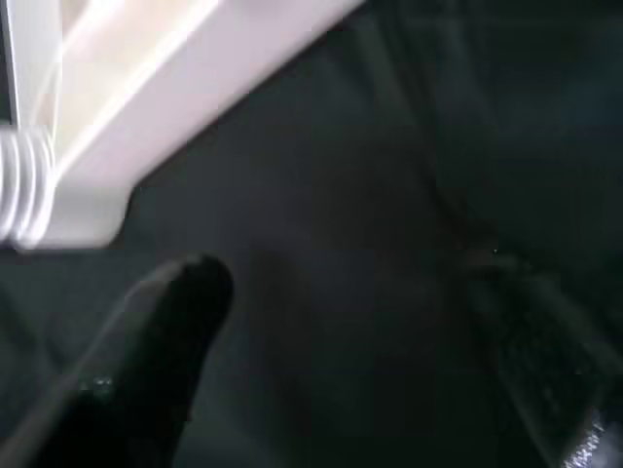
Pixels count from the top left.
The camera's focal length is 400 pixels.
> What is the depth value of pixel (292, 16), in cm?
about 11 cm
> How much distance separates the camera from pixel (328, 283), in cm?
about 11 cm
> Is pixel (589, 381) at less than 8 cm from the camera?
yes
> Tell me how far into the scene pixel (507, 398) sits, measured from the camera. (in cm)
about 8 cm
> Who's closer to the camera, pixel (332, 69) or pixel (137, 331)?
pixel (137, 331)
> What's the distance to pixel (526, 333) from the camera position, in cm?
about 8 cm
